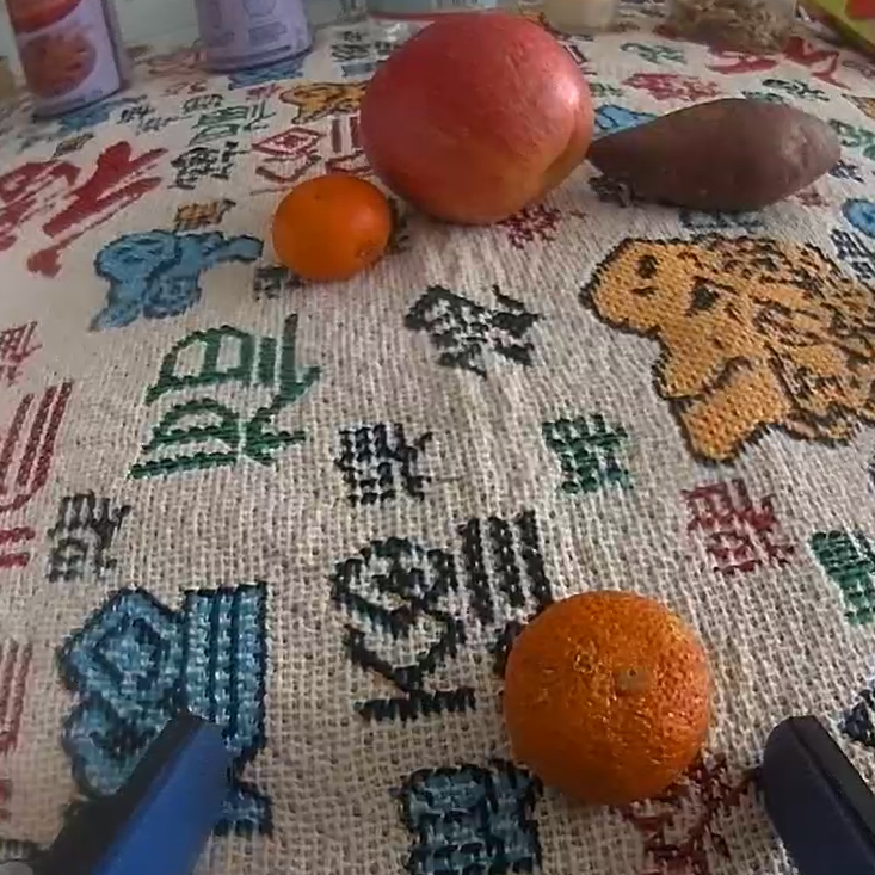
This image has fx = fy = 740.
(1) How much jaw opening does the small orange at column 607, row 682 require?
Solution: Probably around 30 millimetres.
(2) What's the depth to the big red apple at column 474, row 121?
Solution: It's about 175 millimetres away.
(3) Tell me the distance from the viewpoint to the small orange at column 607, row 682.
Solution: Approximately 99 millimetres.
